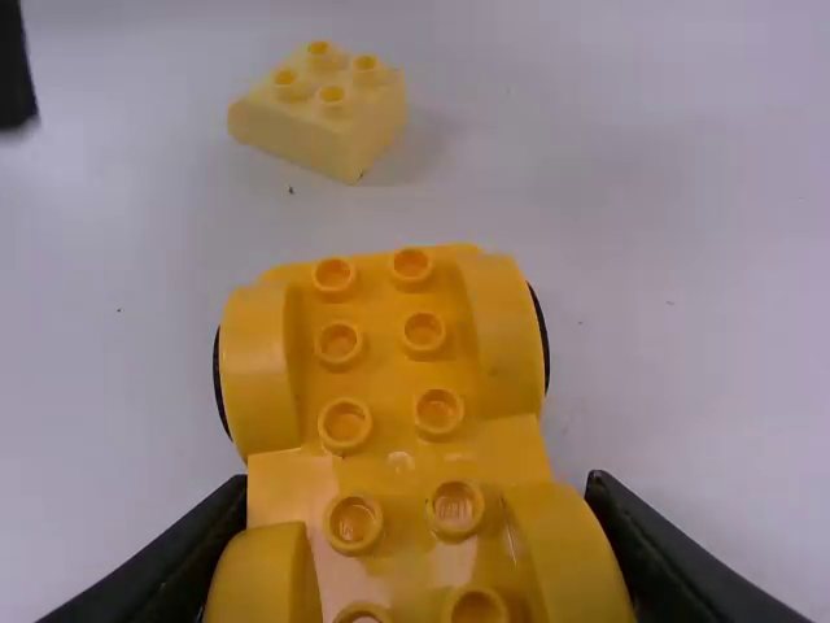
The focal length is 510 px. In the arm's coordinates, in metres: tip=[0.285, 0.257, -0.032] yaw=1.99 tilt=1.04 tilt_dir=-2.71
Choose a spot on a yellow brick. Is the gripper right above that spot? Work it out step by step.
Yellow brick: pixel (317, 114)
Where the gripper would land: (420, 504)
Gap right in the image ≈ -0.029 m
Gap up in the image ≈ 0.105 m
Image right, in the arm's axes = (cos(yaw), sin(yaw)) = (cos(1.99), sin(1.99)) = (-0.407, 0.913)
Image up, in the arm's axes = (-sin(yaw), cos(yaw)) = (-0.913, -0.407)
Move = gap right · image right + gap up · image up = -0.029 · (-0.407, 0.913) + 0.105 · (-0.913, -0.407) = (-0.084, -0.069) m
Goal = tip + move = (0.285, 0.257) + (-0.084, -0.069) = (0.201, 0.188) m
Distance to move = √((-0.084)² + (-0.069)²) = 0.109 m
Lined up (within 0.02 m)? 0.109 ≥ 0.02, so no
